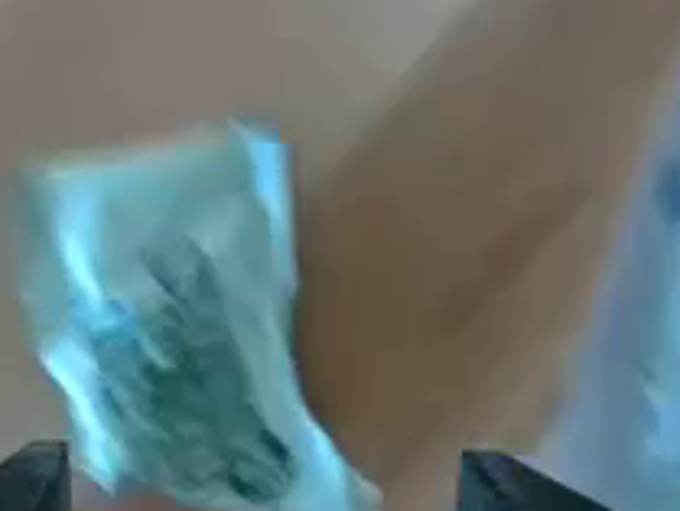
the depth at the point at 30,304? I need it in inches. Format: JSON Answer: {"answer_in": 4.9}
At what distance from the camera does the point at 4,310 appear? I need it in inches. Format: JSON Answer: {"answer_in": 4.9}
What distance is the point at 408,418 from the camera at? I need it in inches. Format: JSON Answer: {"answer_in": 5.4}
